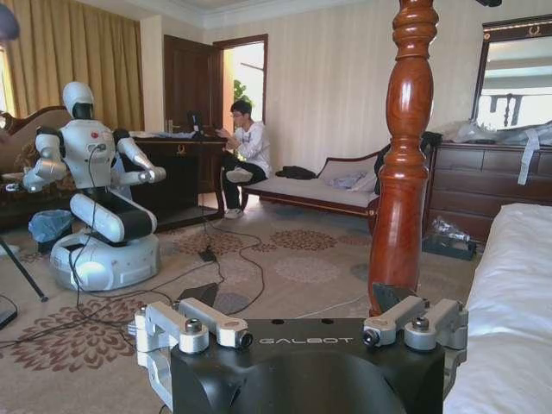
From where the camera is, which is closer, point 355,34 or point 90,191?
point 90,191

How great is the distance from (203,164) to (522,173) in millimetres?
2862

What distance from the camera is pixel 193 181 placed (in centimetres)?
334.2

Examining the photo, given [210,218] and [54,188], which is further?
[210,218]

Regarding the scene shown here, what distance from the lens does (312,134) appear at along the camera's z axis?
4.11 metres

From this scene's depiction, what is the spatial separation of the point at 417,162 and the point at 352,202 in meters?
2.54

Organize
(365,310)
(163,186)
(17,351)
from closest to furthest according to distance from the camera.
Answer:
(17,351) < (365,310) < (163,186)

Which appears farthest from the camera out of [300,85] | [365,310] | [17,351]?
[300,85]

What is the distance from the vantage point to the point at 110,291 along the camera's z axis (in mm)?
1857

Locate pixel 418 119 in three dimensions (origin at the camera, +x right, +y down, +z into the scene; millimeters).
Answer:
(247, -162, 594)

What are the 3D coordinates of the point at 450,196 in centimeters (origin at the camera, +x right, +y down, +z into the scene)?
(148.7, -13.3, 291.5)

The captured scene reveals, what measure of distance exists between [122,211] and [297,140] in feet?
8.91

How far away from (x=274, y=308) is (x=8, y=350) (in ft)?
3.75

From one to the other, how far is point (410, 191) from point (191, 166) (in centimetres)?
285.5

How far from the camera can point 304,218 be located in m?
3.72

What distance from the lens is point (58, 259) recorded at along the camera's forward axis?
1821 mm

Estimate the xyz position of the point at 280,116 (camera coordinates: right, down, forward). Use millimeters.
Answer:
(36, -1215, 4316)

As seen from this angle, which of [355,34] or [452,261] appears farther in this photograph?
[355,34]

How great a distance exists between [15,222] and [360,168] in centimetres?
319.4

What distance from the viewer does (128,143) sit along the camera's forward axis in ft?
6.91

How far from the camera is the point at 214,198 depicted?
156.14 inches

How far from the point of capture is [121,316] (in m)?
1.61

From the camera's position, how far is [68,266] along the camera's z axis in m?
1.78
